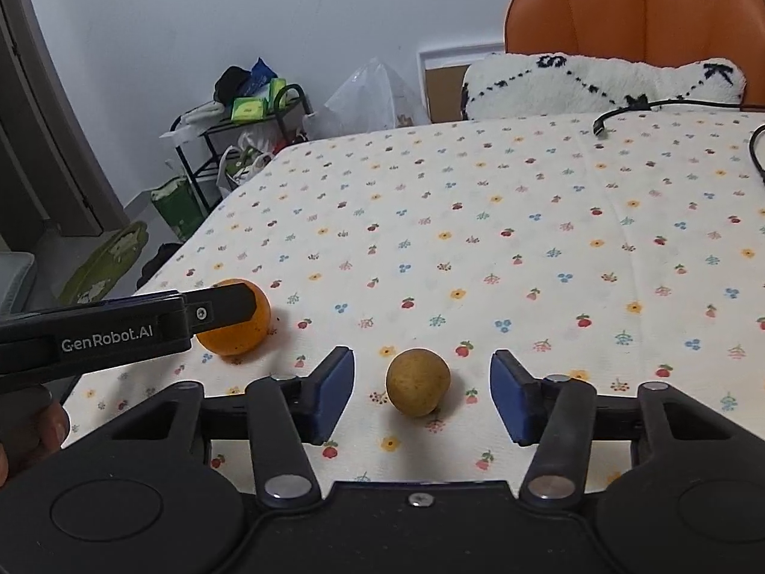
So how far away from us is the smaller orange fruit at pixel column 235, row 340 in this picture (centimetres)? 21.1
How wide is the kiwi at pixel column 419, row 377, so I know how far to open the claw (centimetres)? 2.4
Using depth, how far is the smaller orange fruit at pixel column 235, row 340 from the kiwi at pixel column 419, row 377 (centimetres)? 10.3
